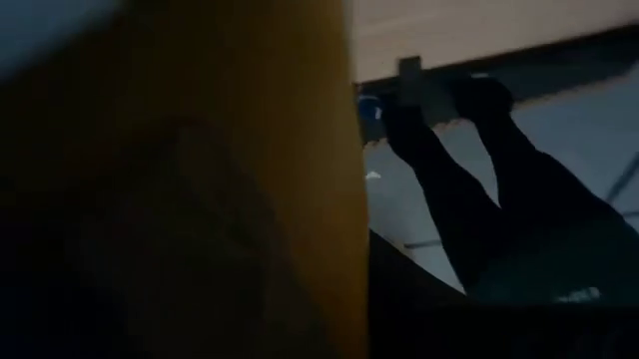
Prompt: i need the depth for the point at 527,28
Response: That's 37.0cm.

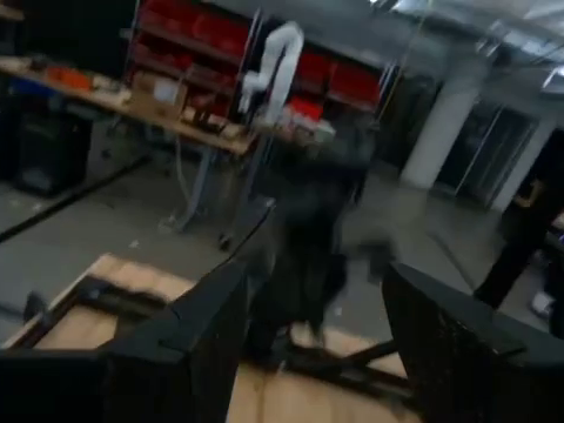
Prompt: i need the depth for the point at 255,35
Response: That's 445.2cm.

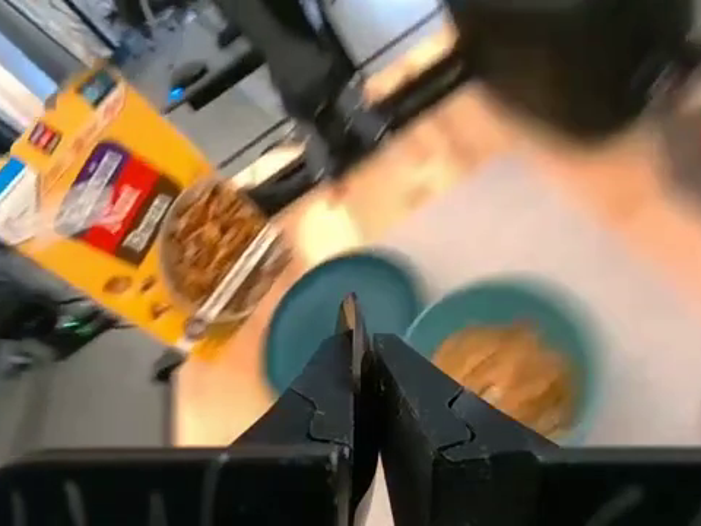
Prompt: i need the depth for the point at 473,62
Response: That's 60.8cm.

